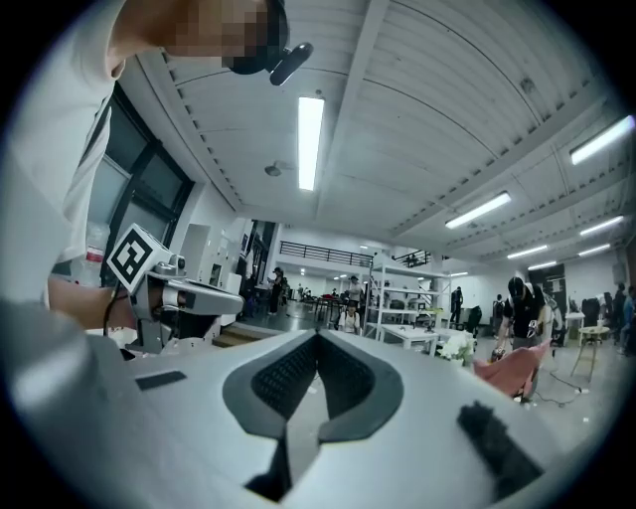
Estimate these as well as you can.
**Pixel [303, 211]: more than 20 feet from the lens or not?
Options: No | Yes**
No

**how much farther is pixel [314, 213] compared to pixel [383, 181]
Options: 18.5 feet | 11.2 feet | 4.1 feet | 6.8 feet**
4.1 feet

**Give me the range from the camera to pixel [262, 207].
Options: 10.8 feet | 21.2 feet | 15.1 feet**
10.8 feet

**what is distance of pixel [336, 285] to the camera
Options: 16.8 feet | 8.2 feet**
16.8 feet

